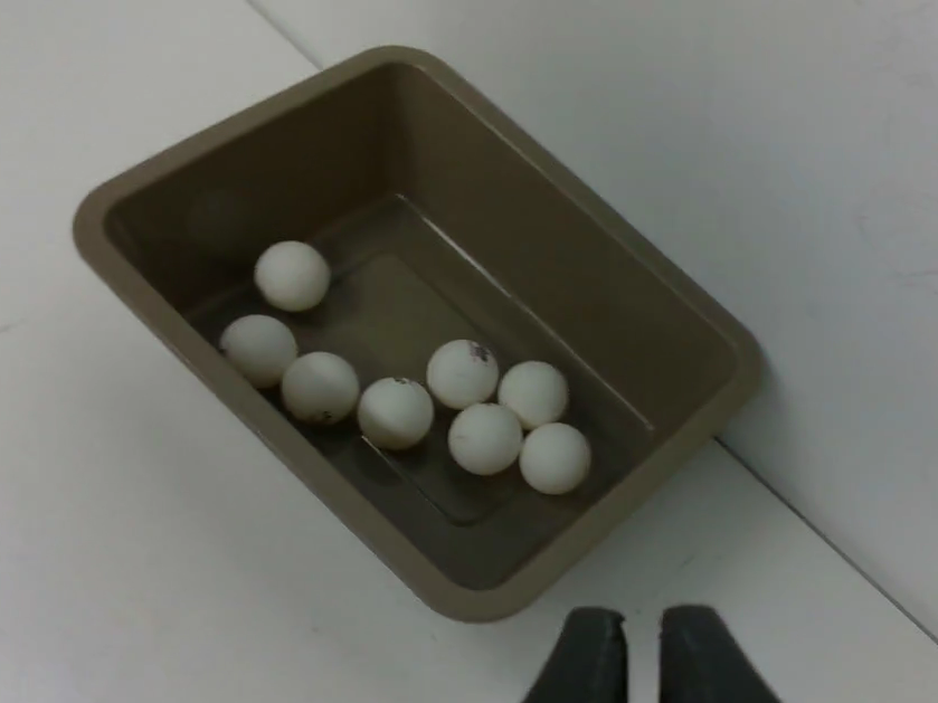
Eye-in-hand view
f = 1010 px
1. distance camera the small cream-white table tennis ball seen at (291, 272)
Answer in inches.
22.8
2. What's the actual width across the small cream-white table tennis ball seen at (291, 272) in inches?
1.6
